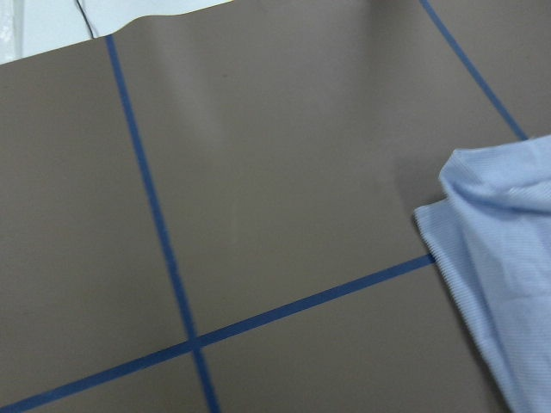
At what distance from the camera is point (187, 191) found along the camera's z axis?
0.40m

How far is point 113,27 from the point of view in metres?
0.64

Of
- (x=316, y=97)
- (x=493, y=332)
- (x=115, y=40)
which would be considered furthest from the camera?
(x=115, y=40)

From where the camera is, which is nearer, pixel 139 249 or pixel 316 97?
pixel 139 249

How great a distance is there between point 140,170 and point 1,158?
14.8 cm

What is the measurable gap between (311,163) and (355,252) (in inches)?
4.10

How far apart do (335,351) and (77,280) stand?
238mm

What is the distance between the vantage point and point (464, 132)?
431mm

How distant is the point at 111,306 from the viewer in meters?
0.35

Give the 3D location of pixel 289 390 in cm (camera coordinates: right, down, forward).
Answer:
(1.1, 14.9, 32.9)

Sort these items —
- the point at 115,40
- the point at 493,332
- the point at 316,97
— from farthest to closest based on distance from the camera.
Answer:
the point at 115,40, the point at 316,97, the point at 493,332

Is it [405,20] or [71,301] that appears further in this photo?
[405,20]

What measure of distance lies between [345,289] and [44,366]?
26.6 centimetres

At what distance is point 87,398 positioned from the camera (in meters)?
0.33

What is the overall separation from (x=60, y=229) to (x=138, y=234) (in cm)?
7.5

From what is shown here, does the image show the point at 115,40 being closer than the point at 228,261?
No

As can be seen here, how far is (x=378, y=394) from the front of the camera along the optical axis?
0.33 meters

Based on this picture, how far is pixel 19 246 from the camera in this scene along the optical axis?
1.236 ft

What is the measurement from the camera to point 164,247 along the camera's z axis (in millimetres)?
377

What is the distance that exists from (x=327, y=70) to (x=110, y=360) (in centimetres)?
37.5

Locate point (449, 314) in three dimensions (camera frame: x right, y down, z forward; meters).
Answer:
(0.153, 0.093, 0.352)

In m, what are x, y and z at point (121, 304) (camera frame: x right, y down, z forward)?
(-0.137, 0.085, 0.356)

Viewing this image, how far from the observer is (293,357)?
1.111ft
